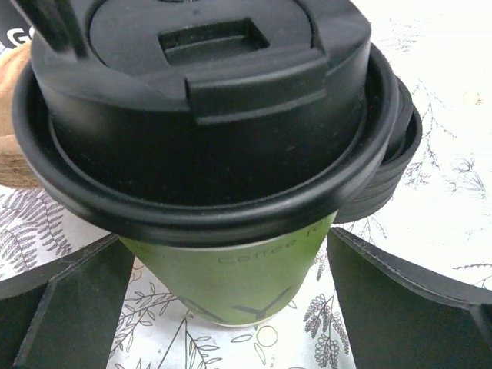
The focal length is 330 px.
Lining my fingers up with the chunky round black plastic lid at 209,115 takes a sideways move of 2mm left.
